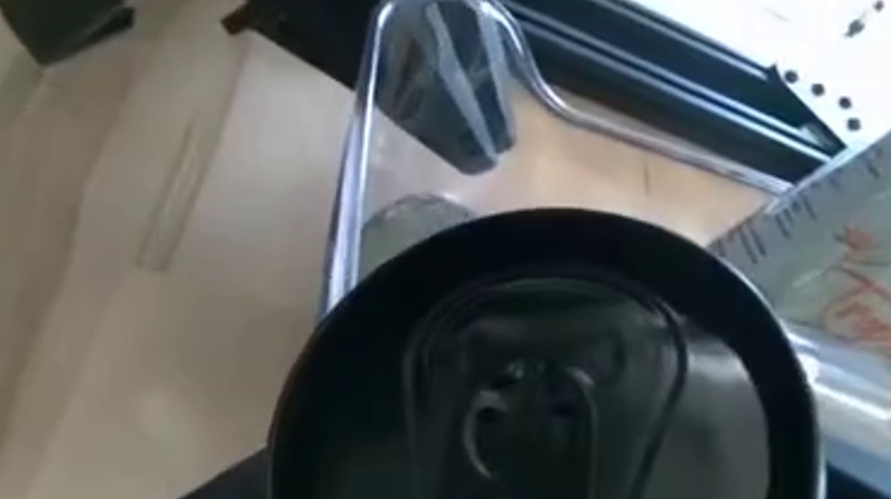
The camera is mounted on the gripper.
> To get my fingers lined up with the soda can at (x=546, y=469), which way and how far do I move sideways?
0.4 cm left
